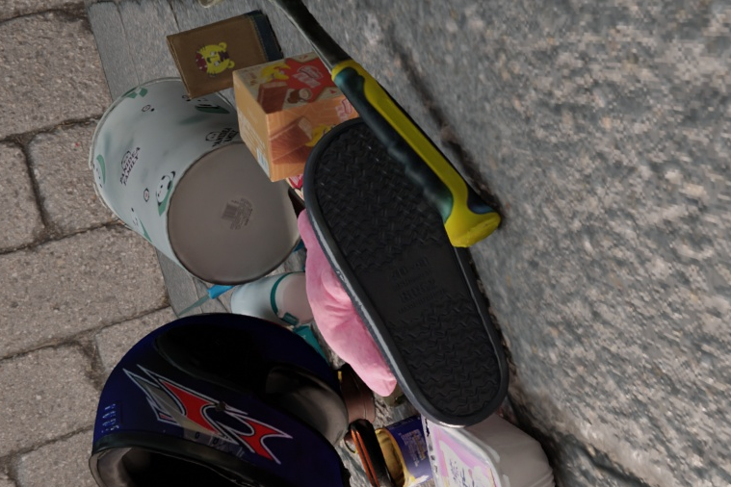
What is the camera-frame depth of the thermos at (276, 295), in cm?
110.3
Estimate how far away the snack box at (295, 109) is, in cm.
86.1
